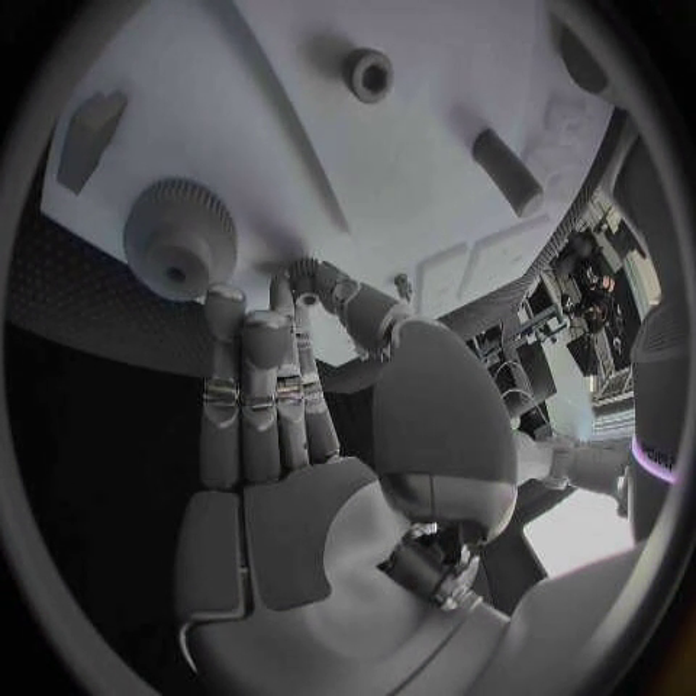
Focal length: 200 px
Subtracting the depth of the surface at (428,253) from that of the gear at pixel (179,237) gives -0.09 m.
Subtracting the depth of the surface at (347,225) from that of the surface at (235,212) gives -0.03 m.
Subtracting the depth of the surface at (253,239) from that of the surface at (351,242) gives 0.03 m.
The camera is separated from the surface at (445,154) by 0.07 m.
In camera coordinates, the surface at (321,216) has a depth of 0.10 m.
